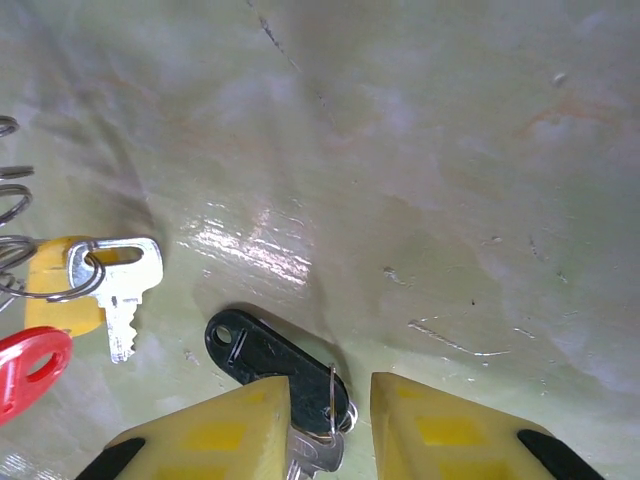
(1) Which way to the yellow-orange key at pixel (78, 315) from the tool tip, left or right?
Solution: Left.
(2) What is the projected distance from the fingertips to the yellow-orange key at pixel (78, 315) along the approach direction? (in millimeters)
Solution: About 24 mm.
